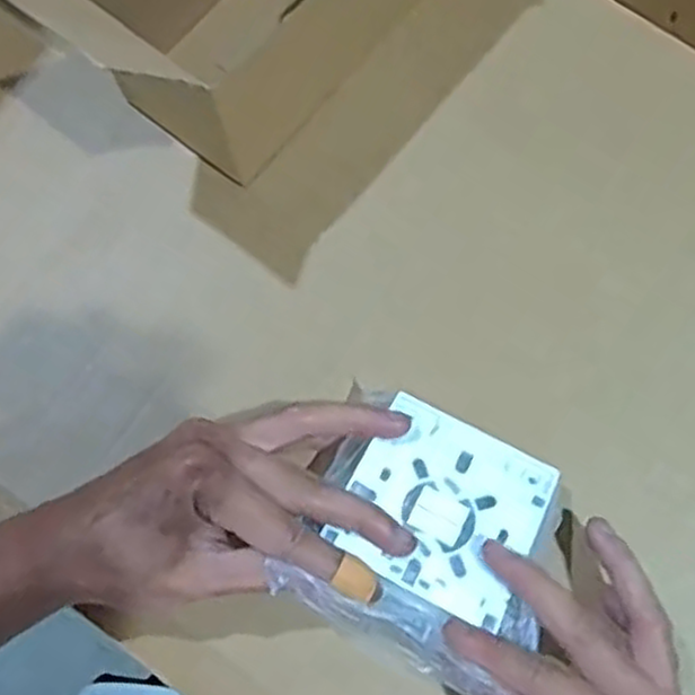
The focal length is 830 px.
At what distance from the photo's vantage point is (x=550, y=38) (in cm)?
47.7

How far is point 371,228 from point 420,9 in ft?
0.447

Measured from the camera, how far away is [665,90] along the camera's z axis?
0.466 metres

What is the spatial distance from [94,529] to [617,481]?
0.826 ft

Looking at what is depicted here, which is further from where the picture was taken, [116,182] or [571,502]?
[116,182]

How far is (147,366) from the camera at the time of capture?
1.439 feet

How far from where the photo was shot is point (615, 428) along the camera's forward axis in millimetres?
426

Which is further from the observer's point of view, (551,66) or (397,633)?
(551,66)

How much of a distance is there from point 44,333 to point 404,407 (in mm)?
199

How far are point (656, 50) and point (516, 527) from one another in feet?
0.936

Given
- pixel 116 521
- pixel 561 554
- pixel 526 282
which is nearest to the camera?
pixel 116 521

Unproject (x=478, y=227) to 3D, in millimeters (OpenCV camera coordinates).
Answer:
(73, -66, 458)

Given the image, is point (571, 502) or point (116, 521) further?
point (571, 502)

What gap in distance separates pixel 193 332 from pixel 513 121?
8.45 inches

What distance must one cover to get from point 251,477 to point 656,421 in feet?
0.704

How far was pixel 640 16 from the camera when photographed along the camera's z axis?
47.4 centimetres

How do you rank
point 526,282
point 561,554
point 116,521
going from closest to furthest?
1. point 116,521
2. point 561,554
3. point 526,282

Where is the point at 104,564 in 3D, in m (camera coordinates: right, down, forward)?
(-0.102, 0.091, 0.349)

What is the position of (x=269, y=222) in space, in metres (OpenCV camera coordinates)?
(-0.043, -0.068, 0.455)

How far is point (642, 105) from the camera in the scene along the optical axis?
0.466 metres

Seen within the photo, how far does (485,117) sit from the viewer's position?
0.469m

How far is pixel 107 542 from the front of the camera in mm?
345

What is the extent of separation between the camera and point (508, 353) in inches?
17.39
